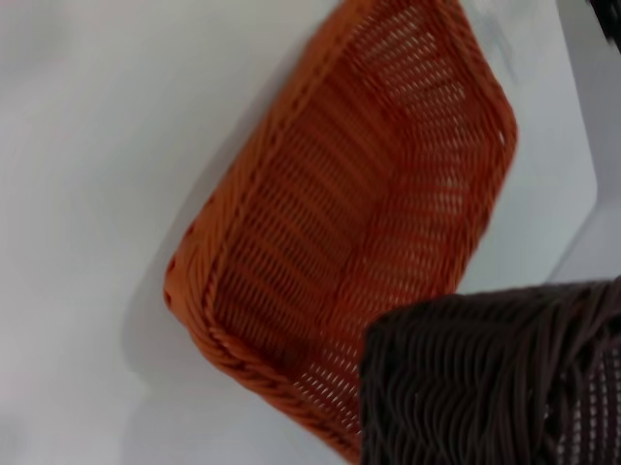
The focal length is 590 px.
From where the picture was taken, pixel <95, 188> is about 34 cm away.
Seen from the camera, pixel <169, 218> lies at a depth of 37 cm.
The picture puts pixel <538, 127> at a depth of 67 cm.
